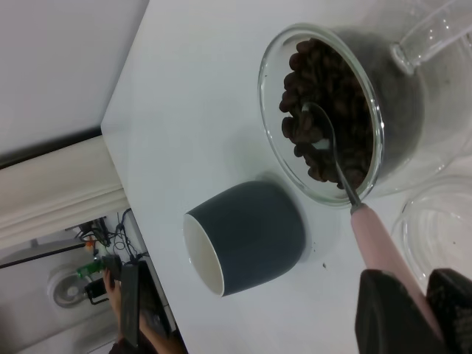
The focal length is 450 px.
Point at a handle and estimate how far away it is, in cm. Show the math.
Location: (450, 22)
Edges: (424, 19), (444, 47)
Apparent span = sqrt((444 - 424)**2 + (47 - 19)**2) = 34 px
Physical span ~ 1.3 cm
Depth = focal length * physical span / apparent span = 450 * 1.3 / 34 = 17.2 cm
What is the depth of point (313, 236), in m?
0.392
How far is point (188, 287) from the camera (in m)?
0.816
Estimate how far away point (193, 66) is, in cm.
48.7
